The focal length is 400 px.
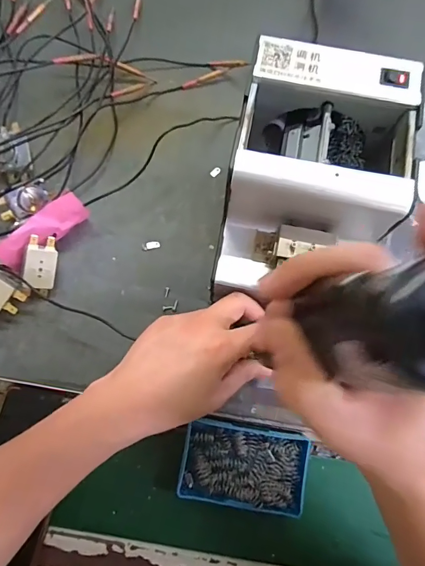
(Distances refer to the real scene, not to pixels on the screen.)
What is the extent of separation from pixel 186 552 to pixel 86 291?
0.264 meters

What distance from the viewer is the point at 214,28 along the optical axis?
60.0cm

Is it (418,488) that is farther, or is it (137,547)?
(137,547)

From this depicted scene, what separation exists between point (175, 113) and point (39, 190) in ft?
0.561

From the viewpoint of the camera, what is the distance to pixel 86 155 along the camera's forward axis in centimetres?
42.4

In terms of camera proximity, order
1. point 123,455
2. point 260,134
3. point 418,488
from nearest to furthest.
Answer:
point 418,488 < point 260,134 < point 123,455

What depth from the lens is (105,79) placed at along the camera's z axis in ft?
1.389

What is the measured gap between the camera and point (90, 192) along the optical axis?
16.46 inches

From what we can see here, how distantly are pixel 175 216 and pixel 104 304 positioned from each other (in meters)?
0.115

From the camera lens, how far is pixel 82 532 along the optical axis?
372mm

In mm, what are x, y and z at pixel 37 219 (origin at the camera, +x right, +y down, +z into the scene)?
(-160, -58, 362)

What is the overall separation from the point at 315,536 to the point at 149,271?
29.8cm

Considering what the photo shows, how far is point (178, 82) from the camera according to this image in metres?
0.453

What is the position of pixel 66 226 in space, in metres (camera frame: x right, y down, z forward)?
(-0.141, -0.055, 0.383)

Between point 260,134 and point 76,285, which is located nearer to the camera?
point 260,134

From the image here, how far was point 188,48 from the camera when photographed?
0.622 meters

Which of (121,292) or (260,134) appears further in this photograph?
(121,292)

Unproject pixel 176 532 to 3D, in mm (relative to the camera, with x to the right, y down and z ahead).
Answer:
(-34, 234, 371)

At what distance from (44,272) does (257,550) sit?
32.9 cm

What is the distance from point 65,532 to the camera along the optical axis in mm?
373

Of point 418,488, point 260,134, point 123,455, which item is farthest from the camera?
point 123,455

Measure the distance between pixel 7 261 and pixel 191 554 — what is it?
1.059ft

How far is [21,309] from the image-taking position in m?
0.384
